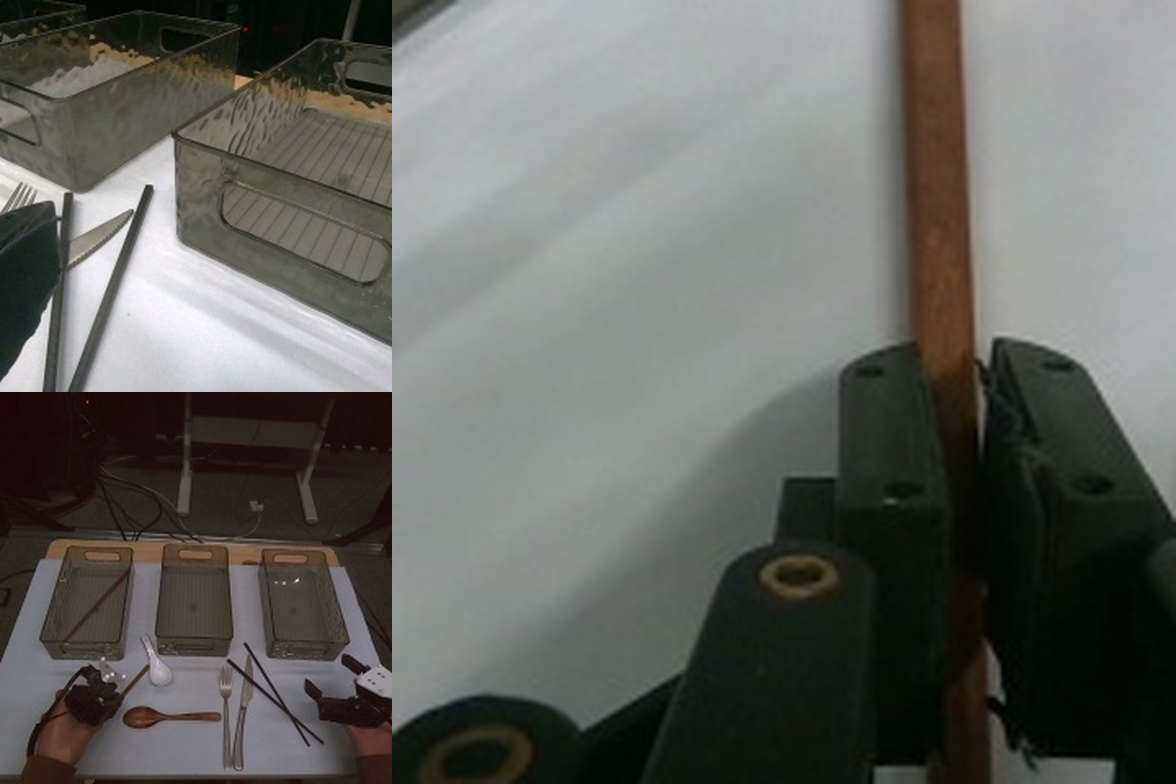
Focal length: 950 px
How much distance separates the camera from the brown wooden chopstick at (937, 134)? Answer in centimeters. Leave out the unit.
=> 11
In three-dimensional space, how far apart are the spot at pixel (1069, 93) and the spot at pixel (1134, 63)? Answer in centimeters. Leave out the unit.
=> 1
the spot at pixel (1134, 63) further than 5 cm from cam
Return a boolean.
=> True
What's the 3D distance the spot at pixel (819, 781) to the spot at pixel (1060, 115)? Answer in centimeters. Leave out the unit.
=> 9
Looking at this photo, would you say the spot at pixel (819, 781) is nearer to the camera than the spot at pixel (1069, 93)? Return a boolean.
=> True
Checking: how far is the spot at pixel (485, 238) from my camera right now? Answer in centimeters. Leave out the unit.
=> 12
